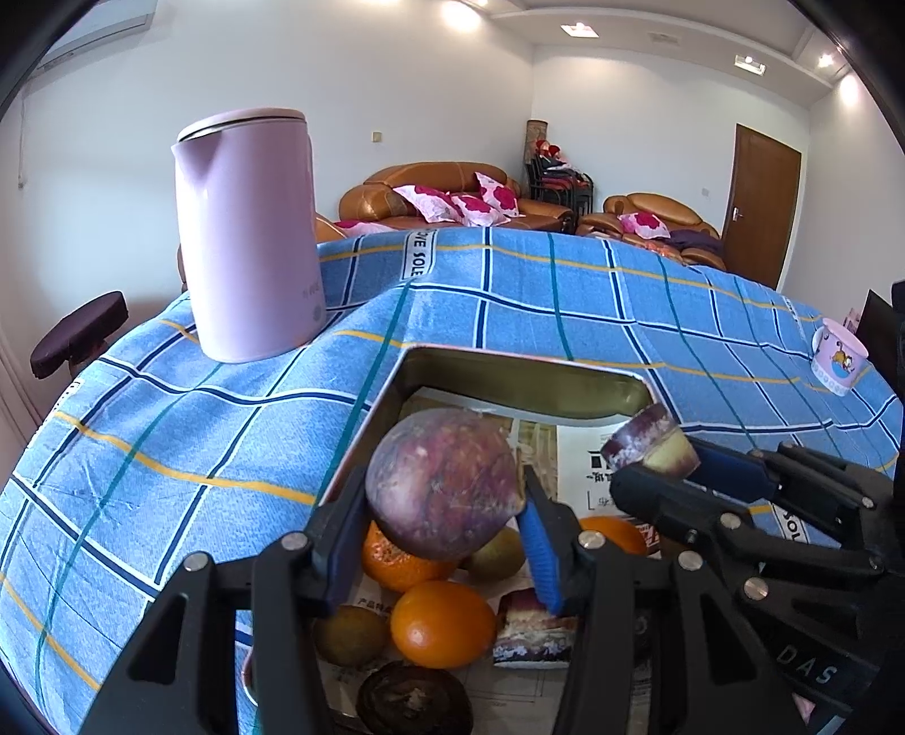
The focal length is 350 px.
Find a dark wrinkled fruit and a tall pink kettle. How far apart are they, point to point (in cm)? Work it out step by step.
Dark wrinkled fruit: at (441, 483), depth ~ 9.0 cm
Tall pink kettle: at (243, 164), depth ~ 18.5 cm
Gap in the image plane ~ 24.0 cm
Depth gap = 18.5 - 9.0 = 9.5 cm
Distance = sqrt(gap in the image plane**2 + depth gap**2) = sqrt(24.0**2 + 9.5**2) = 25.8 cm
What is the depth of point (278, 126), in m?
0.19
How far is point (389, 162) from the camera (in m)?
2.32
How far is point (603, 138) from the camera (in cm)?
298.2
